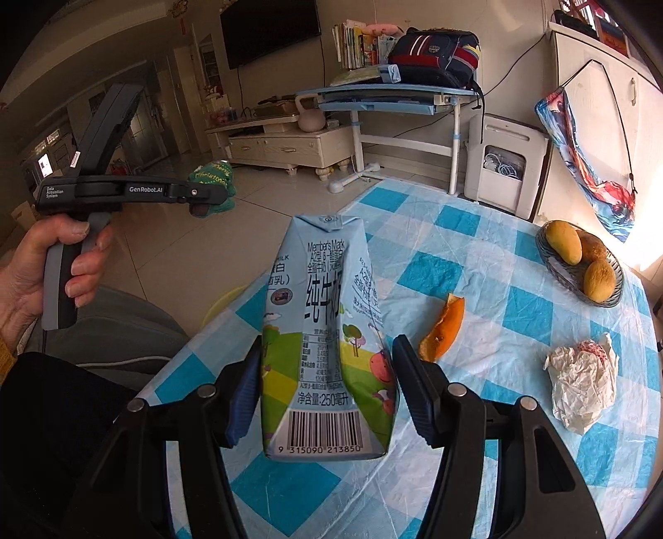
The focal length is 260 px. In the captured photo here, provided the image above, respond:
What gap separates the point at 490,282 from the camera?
222 millimetres

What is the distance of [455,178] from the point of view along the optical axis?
1.076 meters

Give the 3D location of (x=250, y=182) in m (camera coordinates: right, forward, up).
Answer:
(-0.590, 1.697, 0.691)

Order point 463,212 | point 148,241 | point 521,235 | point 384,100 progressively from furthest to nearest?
point 148,241 → point 384,100 → point 463,212 → point 521,235

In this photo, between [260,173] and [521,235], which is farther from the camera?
[260,173]

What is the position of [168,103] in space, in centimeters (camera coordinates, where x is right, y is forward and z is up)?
(-285.6, 299.0, 304.8)

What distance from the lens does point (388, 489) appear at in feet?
0.376

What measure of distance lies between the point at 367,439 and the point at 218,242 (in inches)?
48.93

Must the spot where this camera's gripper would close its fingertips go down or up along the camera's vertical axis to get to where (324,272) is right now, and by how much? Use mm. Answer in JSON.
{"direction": "up", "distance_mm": 39}

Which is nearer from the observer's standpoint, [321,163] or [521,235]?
[521,235]

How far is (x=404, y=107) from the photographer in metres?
0.785

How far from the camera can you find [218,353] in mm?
202

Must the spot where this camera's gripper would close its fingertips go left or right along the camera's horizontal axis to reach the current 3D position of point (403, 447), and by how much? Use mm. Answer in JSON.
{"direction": "right", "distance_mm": 46}

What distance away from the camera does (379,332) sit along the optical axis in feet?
0.344

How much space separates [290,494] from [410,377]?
0.120m

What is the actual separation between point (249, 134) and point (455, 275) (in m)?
2.022

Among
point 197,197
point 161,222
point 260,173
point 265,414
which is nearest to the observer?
point 265,414

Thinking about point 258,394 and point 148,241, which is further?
point 148,241

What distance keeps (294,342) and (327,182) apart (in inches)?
59.11

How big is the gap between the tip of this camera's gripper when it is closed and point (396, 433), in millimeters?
79

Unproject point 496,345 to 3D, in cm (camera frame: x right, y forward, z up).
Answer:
(13.7, 17.4, -5.6)

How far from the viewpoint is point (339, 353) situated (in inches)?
3.69

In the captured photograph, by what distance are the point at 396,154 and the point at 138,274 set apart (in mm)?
1690

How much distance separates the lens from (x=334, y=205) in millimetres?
1250

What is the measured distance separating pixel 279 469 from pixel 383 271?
0.200 metres

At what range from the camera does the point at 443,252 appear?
26.1cm

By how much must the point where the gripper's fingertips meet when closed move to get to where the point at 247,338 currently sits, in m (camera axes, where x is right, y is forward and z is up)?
(-0.075, 0.083, -0.017)
